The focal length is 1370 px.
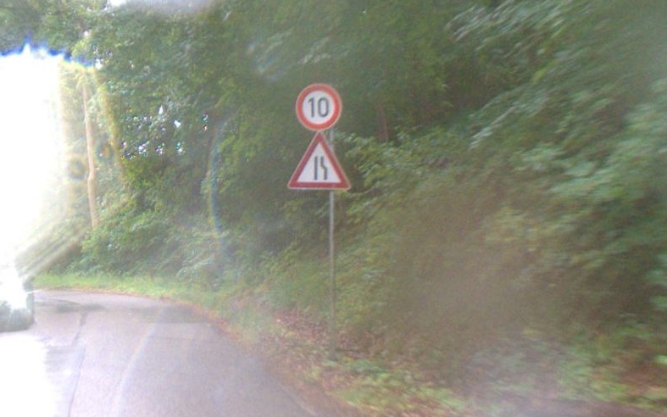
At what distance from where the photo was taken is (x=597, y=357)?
47.5 feet

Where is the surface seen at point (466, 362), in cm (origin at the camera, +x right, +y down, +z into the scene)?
(162, 181, 1708)

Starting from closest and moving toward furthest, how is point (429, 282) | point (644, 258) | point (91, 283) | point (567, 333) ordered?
point (644, 258) → point (567, 333) → point (429, 282) → point (91, 283)

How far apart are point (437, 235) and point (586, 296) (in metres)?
5.54

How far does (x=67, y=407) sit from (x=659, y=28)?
6855mm

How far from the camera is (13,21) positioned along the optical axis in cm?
4582

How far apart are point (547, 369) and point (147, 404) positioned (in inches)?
183

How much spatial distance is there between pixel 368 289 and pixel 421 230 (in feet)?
12.8

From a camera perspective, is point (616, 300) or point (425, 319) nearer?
point (616, 300)

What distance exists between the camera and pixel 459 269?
852 inches

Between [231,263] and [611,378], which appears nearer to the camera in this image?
[611,378]

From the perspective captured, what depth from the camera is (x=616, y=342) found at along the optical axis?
1457cm

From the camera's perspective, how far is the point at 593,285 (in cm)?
1666

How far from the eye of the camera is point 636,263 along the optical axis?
1465 cm

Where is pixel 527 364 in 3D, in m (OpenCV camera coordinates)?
(2.16, 1.67, 15.76)

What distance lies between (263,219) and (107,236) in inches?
813

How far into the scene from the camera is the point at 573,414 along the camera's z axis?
13175 mm

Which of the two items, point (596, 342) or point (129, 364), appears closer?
point (596, 342)

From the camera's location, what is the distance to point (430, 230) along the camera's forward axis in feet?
72.6

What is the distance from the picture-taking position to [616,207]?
14.6 metres

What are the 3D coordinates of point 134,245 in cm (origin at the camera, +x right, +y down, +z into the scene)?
(-919, 161, 6268)

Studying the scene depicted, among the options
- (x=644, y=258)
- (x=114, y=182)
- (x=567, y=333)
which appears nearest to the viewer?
(x=644, y=258)

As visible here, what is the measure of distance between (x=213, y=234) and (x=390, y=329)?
30831 mm
